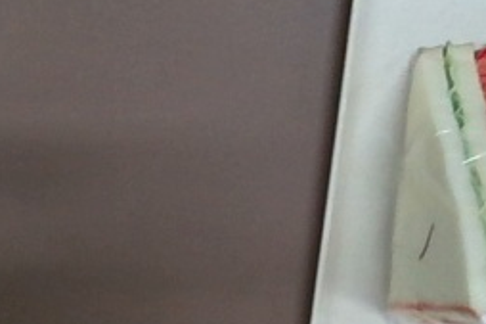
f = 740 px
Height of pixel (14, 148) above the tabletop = 0.0 cm
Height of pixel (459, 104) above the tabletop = 3.4 cm
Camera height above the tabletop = 39.5 cm
